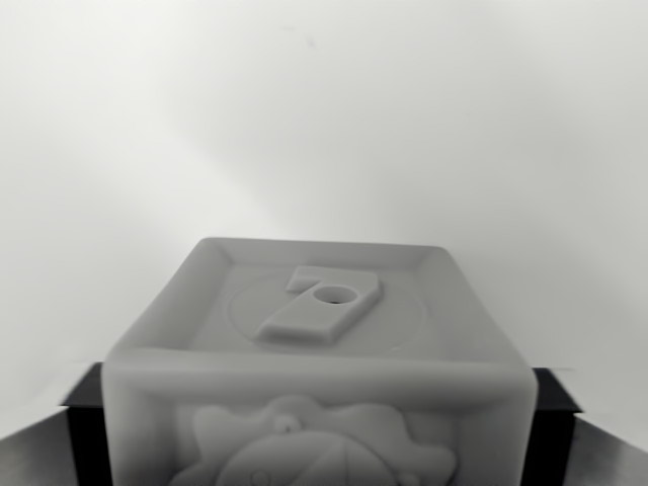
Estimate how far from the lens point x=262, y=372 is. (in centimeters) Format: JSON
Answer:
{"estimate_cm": 6.9}
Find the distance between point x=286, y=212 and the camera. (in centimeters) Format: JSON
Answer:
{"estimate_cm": 11.2}
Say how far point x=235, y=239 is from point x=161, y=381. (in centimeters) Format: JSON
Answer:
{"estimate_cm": 4.7}
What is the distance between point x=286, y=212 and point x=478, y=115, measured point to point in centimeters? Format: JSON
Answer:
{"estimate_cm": 4.5}
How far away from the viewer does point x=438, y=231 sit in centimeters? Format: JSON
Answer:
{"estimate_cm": 11.3}
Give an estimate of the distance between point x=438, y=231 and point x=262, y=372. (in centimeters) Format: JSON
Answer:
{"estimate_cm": 5.9}
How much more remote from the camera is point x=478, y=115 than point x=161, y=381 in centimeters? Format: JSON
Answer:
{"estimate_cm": 3.7}
